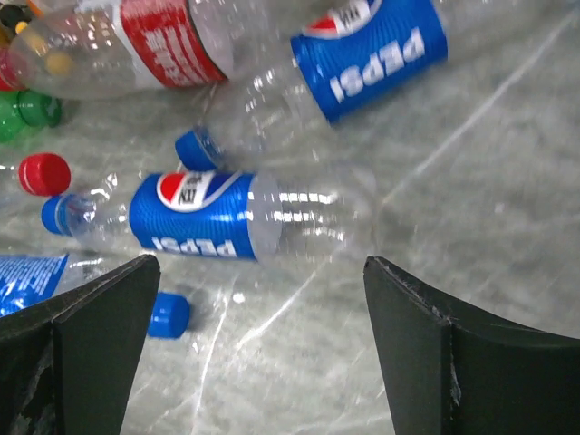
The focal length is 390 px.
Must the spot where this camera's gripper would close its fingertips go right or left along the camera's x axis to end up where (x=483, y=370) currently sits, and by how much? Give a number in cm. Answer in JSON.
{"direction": "right", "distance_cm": 4.3}

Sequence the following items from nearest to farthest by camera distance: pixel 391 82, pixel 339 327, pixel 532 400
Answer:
1. pixel 532 400
2. pixel 391 82
3. pixel 339 327

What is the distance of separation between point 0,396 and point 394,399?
96mm

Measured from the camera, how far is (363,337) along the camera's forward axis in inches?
9.55

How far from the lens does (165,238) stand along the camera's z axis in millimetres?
229

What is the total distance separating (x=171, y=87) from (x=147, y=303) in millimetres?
199

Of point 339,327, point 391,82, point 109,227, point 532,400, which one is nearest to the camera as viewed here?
point 532,400

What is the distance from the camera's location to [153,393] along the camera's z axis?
0.273 m

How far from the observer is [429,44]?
0.698 feet

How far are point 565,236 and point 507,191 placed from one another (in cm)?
3.9

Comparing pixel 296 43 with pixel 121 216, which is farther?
pixel 121 216

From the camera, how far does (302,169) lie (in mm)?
268

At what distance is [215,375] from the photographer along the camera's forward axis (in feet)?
0.863

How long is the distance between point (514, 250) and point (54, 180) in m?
0.308

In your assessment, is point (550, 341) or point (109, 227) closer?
point (550, 341)

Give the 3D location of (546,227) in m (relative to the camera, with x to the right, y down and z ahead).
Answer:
(0.145, 0.006, 0.226)

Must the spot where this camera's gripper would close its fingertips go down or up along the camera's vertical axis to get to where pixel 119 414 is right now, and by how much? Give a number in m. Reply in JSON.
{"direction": "down", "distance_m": 0.039}

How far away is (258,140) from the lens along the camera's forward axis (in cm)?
26.8

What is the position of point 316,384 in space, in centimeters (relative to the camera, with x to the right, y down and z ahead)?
(1.6, 10.4, 24.6)

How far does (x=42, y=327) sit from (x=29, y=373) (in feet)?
0.033

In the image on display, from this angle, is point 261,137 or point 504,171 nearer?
point 504,171

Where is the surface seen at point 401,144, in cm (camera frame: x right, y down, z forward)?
(7.1, -4.7, 25.4)

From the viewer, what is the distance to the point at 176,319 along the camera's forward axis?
252 millimetres

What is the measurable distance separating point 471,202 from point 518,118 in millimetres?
58

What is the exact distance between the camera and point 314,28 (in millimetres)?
224

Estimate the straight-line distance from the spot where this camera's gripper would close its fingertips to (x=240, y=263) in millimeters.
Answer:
124

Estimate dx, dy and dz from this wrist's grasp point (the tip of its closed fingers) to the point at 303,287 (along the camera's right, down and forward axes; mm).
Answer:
(19, 28, 108)
